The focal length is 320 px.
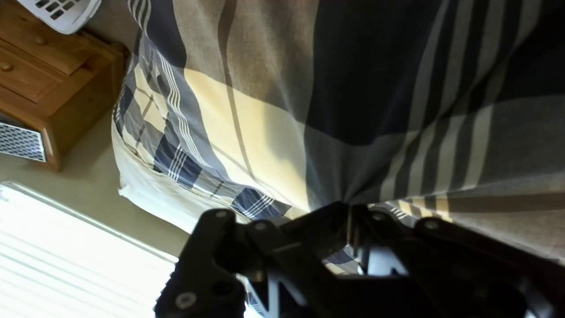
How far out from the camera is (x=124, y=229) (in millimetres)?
1648

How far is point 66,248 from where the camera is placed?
1.532 m

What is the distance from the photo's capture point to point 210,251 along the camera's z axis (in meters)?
0.105

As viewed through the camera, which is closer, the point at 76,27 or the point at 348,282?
the point at 348,282

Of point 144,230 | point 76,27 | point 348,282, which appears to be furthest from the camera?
point 144,230

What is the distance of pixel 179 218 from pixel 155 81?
77.5 cm

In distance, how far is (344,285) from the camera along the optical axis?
3.27 inches

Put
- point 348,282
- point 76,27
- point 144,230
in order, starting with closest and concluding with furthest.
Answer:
point 348,282
point 76,27
point 144,230

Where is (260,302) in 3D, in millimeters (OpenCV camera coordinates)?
(-8, 46, 105)

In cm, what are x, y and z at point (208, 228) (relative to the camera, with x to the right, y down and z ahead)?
(-2.8, 2.5, 12.0)

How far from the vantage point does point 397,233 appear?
0.375ft

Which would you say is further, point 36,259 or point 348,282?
point 36,259

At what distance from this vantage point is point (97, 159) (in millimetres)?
1732

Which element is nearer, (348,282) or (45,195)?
(348,282)

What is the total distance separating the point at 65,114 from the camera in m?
1.516

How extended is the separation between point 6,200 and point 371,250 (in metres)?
1.947

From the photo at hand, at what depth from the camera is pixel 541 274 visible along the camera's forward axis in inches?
3.69

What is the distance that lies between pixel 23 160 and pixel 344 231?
78.72 inches

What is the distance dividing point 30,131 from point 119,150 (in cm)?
57.1

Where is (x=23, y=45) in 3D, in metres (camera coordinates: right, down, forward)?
(-1.226, -0.545, 1.523)

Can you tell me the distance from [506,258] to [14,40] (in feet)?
6.687

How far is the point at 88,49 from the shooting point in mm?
1624

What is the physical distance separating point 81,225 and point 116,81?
0.778m
